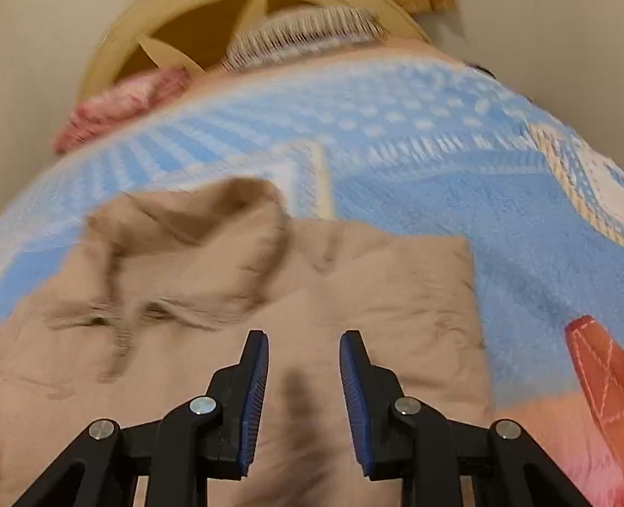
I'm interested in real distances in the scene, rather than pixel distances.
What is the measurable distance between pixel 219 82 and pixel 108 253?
1004 mm

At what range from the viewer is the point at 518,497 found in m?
0.042

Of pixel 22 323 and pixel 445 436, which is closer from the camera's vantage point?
pixel 445 436

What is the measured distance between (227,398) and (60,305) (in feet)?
0.958

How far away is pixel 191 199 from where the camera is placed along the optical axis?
0.293 meters

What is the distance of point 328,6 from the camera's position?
1.188 meters

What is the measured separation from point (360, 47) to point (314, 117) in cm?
70.5

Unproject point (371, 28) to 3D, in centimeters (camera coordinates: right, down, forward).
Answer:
(22.6, -82.9, 104.6)

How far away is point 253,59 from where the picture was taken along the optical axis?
112.2cm

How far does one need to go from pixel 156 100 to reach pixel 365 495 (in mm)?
1325

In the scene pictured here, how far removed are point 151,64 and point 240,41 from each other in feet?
1.744

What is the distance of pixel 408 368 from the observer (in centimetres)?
14.0

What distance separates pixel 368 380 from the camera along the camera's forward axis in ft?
0.279

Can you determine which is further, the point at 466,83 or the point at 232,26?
the point at 232,26

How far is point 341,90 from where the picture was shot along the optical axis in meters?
0.656

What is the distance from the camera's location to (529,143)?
0.356 metres

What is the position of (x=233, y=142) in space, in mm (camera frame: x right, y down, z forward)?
(-136, -194, 560)

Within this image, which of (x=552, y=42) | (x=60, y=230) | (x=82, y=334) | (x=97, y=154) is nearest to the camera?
(x=82, y=334)

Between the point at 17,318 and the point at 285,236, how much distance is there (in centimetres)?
33.8

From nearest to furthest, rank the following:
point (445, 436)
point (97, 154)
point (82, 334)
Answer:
1. point (445, 436)
2. point (82, 334)
3. point (97, 154)

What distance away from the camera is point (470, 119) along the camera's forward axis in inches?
17.08

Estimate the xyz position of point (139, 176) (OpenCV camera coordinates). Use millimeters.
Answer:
(-320, -143, 562)
